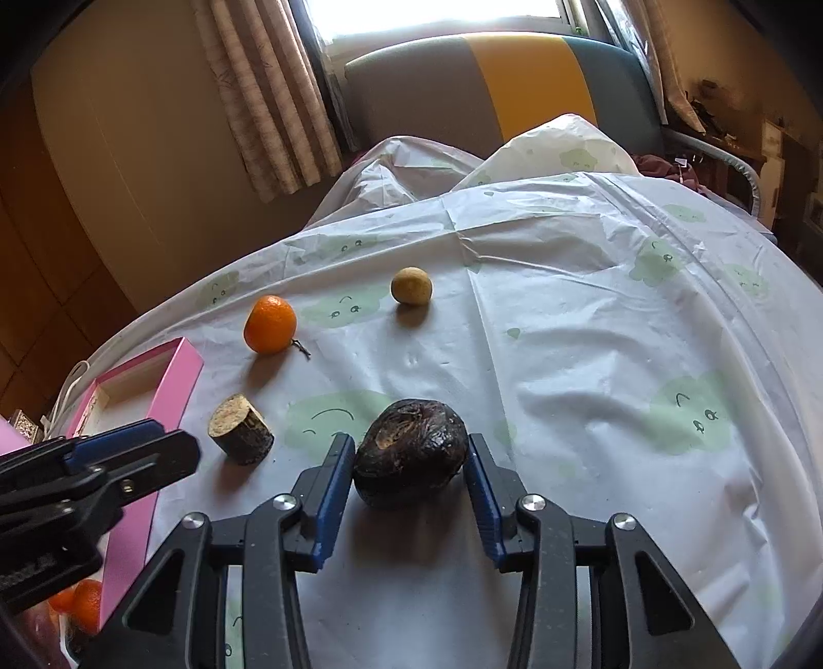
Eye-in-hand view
Zoomed in at the top of this image and scrolling down, which of the dark wrinkled fruit at x=415, y=444 or the small tan round fruit at x=410, y=284 comes into view first?
Answer:
the small tan round fruit
Pulled directly away from the camera, would the dark wrinkled fruit at x=415, y=444 lead the way ahead of the small tan round fruit at x=410, y=284?
Answer:
no
To stretch a string straight from the camera to one object, which needs the longer string, the small tan round fruit at x=410, y=284 or the dark wrinkled fruit at x=415, y=444?
Answer:
the small tan round fruit
What sign is the white plastic cloth at x=627, y=342's horizontal offset from centre if leftward counts as positive, negative or positive?
Answer:
negative
With a gradient filter shading the lower part of the frame, which of the small tan round fruit at x=410, y=284 or the dark wrinkled fruit at x=415, y=444 receives heavier shading?
Answer:
the dark wrinkled fruit
